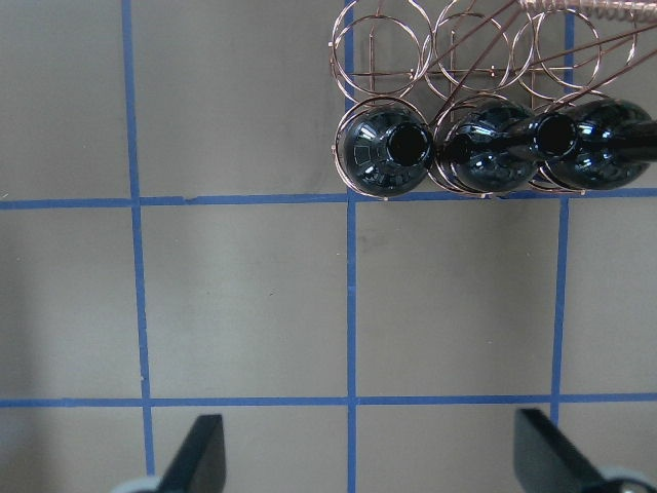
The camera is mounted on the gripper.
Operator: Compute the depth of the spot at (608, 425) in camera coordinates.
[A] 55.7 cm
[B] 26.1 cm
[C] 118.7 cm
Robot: [A]
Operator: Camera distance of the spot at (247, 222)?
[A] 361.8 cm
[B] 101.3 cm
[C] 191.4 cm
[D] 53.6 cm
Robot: [D]
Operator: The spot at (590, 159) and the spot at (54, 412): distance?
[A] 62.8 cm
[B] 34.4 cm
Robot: [A]
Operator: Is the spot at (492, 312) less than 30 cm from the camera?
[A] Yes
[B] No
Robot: [B]
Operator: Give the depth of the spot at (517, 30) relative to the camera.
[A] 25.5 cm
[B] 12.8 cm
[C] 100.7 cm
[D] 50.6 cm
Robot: [D]
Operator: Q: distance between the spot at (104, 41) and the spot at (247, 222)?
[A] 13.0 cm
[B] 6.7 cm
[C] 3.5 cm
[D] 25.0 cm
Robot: [D]
